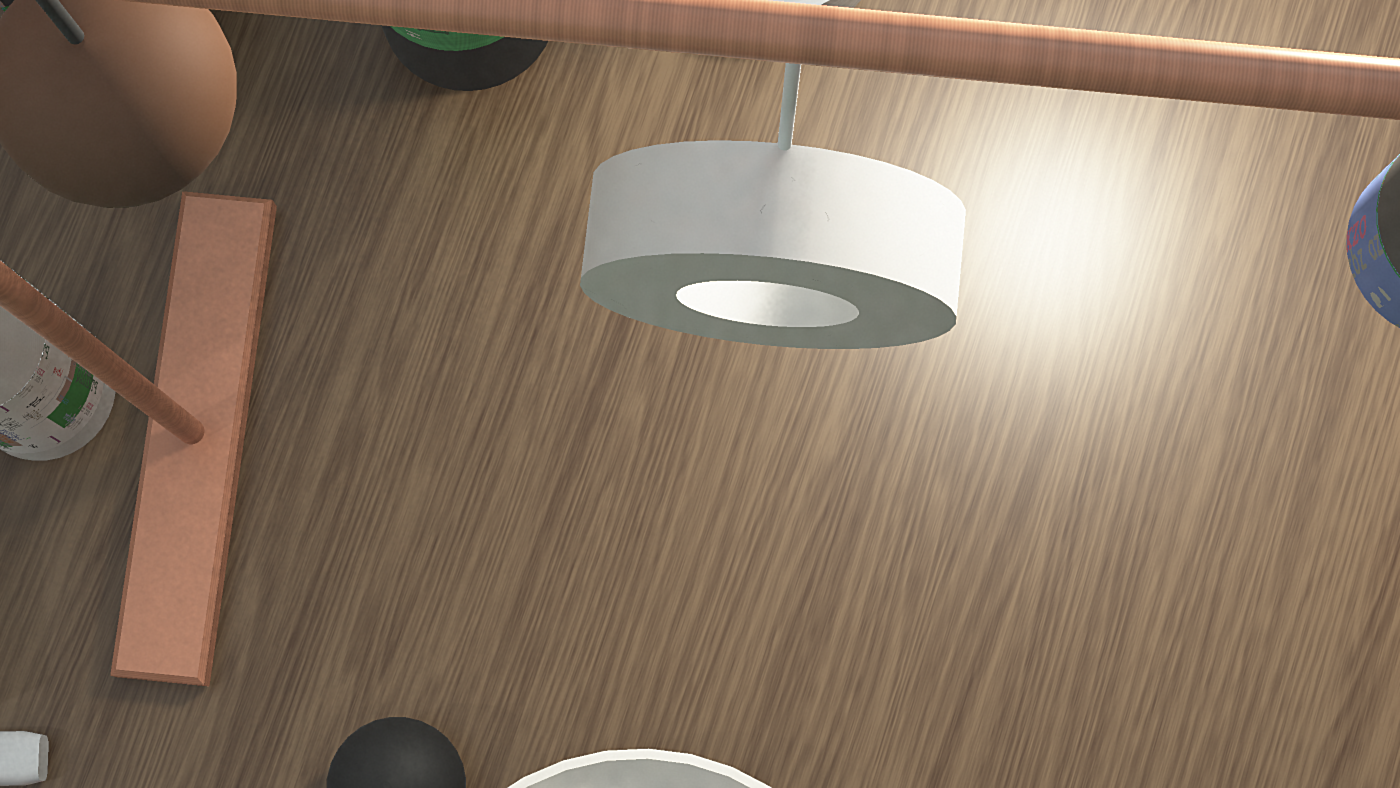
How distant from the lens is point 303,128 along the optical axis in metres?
0.755

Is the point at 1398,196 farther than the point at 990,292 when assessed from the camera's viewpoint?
No

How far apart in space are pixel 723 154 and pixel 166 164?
89mm

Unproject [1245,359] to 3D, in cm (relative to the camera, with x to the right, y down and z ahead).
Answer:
(18.0, -1.1, 73.9)

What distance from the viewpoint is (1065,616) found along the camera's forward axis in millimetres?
722

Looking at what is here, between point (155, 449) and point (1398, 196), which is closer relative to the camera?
point (1398, 196)

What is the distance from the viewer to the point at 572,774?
68.5 cm

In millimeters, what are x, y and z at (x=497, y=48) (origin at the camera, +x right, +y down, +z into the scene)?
(-66, -112, 725)

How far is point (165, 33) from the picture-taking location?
1.145 feet

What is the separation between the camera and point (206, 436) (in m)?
0.723

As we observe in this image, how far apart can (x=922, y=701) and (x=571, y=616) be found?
0.116 meters

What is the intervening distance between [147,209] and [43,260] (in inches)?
1.50

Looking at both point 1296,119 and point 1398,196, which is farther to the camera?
point 1296,119

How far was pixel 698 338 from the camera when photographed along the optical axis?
29.16 inches

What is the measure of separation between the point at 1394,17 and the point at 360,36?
0.351m

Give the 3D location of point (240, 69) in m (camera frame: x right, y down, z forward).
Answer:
(-0.156, -0.110, 0.759)

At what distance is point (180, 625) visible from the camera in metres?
0.711

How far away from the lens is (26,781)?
704mm

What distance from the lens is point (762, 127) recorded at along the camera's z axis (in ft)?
2.475

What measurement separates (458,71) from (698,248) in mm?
394

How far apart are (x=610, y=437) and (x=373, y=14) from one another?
1.409 ft
